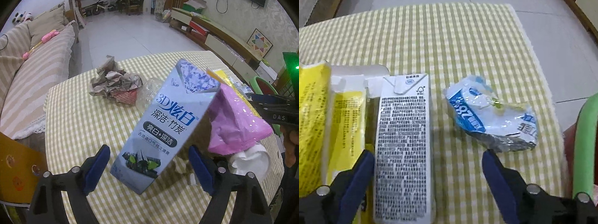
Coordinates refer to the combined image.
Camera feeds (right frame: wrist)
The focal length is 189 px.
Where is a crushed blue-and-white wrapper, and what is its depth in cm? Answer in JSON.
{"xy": [493, 119], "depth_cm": 14.9}
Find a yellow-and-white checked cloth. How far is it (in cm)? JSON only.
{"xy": [460, 41], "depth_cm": 22.8}
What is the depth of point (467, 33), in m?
0.23
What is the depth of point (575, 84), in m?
0.69
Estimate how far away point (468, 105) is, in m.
0.15
